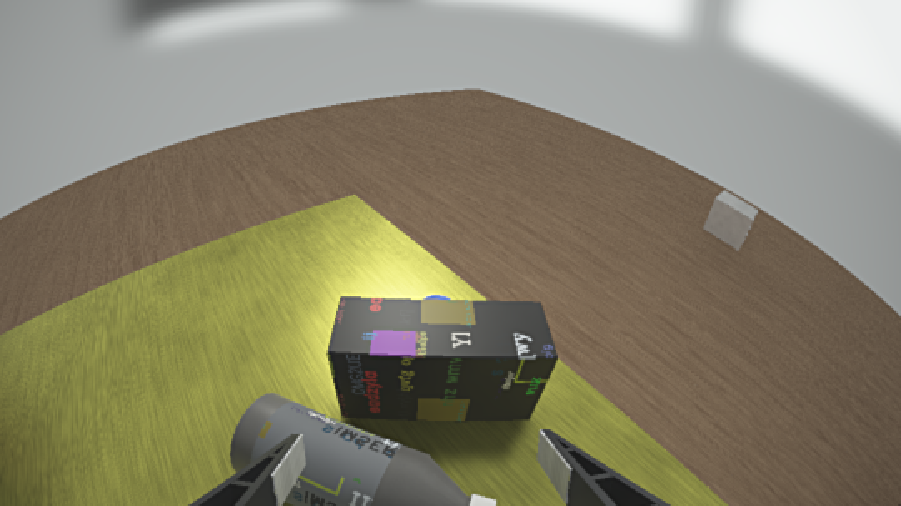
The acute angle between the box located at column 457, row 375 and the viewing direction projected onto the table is 84°.
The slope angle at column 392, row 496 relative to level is 19°.
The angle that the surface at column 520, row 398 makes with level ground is 90°.
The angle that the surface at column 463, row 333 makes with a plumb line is 90°.
